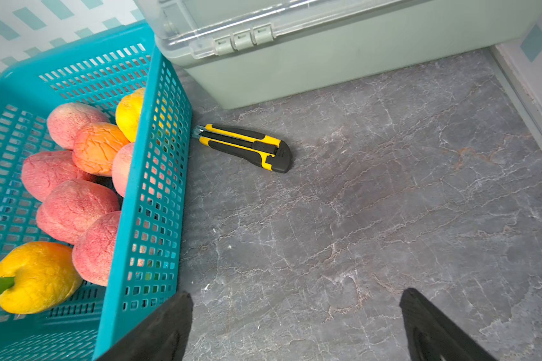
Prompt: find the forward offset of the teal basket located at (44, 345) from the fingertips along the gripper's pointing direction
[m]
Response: 0.065 metres

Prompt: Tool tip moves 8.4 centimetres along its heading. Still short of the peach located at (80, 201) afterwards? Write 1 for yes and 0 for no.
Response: 1

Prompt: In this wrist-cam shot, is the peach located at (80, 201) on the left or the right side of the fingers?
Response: left

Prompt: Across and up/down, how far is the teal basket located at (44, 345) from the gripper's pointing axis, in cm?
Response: left 25.9 centimetres and down 14.8 centimetres

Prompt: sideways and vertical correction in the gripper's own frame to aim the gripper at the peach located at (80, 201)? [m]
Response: left 0.249 metres and down 0.037 metres

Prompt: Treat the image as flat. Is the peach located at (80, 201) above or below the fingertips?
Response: above

